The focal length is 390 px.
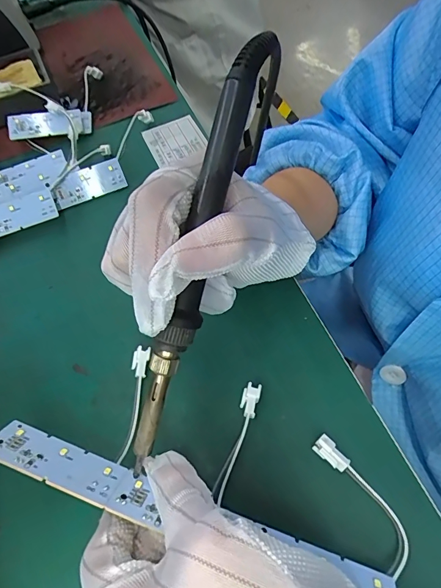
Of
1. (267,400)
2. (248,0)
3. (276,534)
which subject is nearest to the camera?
(276,534)

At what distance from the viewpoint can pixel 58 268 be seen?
0.294 metres

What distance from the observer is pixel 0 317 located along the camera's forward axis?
0.284 m

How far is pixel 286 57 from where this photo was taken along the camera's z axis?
1.925 metres

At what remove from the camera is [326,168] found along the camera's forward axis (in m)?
0.282

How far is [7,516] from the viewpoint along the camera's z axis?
0.691ft

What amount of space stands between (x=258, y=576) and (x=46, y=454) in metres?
0.117

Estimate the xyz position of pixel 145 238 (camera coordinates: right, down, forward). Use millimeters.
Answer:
(-30, -22, 158)

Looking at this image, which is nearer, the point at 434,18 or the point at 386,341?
the point at 434,18

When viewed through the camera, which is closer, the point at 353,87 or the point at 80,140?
the point at 353,87

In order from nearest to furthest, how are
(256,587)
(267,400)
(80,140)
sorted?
(256,587) < (267,400) < (80,140)

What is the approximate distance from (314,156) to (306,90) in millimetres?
1573

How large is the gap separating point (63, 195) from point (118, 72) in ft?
0.618

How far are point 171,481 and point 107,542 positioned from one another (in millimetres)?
35

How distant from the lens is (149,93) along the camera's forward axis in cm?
40.3

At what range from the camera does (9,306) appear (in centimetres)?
28.7

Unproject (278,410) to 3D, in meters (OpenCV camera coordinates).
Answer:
(0.034, 0.068, 0.230)

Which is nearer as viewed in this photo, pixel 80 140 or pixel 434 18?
pixel 434 18

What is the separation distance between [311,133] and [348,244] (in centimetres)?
8.9

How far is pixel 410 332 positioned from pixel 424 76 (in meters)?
0.167

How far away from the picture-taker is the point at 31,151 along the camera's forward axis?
362mm

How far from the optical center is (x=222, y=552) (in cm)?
13.3

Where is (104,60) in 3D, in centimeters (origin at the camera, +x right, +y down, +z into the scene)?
(-13.5, -27.1, 45.5)
